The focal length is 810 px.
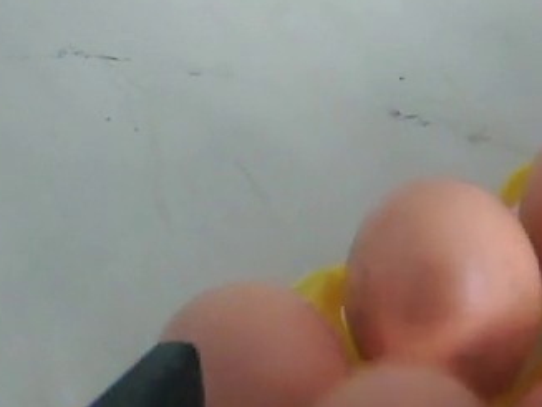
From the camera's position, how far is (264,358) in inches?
5.49

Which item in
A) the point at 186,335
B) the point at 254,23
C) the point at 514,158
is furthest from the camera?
the point at 254,23

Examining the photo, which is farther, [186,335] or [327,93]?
[327,93]

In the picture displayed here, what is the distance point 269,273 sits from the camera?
243mm

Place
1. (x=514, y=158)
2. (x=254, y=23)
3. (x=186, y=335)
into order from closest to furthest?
(x=186, y=335), (x=514, y=158), (x=254, y=23)

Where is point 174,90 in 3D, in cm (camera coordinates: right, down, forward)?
(-3.4, -4.0, 29.4)

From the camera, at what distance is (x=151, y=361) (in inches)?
4.37

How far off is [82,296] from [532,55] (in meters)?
0.170

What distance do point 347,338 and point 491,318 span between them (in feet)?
0.104

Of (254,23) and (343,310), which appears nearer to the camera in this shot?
(343,310)

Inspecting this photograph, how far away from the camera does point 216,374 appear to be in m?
0.139

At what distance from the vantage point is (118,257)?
10.06 inches

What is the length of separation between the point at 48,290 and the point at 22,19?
0.126 m

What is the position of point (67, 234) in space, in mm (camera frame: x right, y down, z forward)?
(-62, 9, 264)

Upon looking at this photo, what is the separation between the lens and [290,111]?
0.918 feet

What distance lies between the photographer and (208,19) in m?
0.313

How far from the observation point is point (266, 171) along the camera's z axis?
266 mm

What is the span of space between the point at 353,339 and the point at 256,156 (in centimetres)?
11.5

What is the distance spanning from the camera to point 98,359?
236 mm

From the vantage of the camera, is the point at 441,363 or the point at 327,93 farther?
the point at 327,93

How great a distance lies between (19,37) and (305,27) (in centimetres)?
10.8

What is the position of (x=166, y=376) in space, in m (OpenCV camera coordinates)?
(-0.013, 0.022, 0.106)

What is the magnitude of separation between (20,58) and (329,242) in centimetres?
14.4
